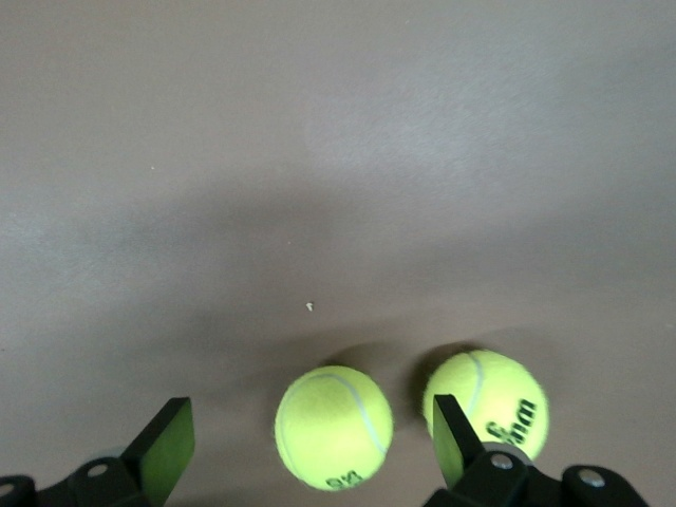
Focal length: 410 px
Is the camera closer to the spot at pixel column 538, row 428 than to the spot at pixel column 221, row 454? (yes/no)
Yes.

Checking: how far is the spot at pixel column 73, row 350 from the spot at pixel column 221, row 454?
122 mm.

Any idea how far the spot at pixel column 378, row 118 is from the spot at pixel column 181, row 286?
160 mm.

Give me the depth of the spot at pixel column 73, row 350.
270 mm.

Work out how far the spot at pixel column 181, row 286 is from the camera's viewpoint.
260 mm.

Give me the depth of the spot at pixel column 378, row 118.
238 mm.

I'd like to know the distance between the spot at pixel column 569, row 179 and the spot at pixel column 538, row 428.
144 mm.

